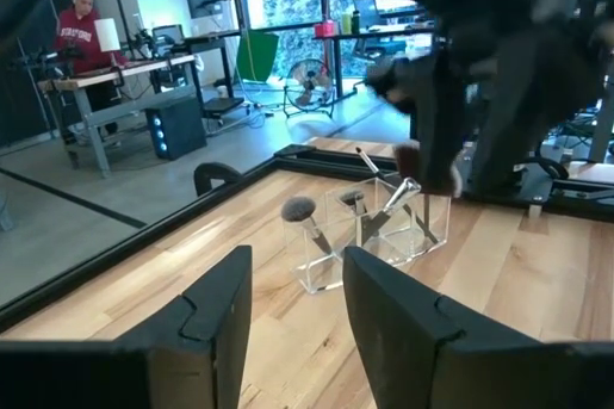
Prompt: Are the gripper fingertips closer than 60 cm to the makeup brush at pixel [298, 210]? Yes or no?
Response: Yes.

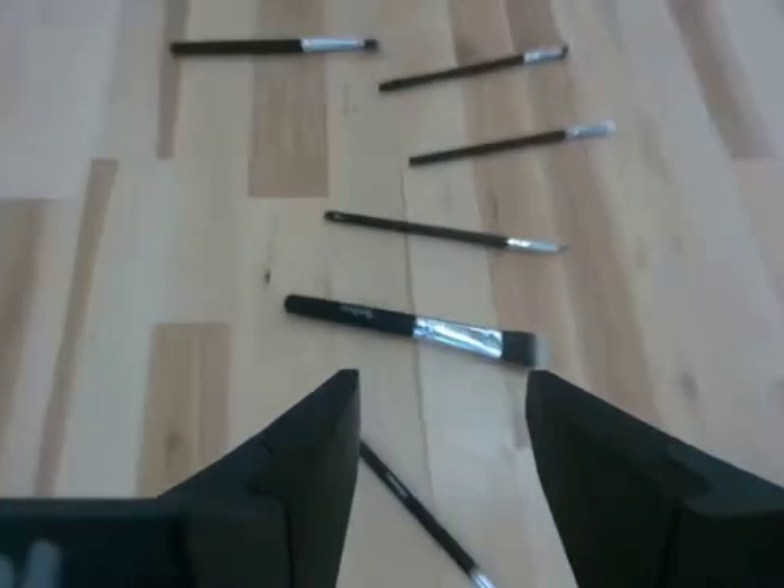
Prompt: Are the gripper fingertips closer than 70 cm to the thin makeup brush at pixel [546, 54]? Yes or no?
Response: Yes.

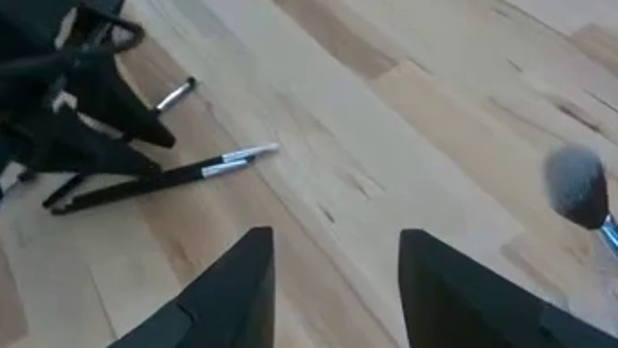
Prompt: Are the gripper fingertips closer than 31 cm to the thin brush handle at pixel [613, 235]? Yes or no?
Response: Yes.

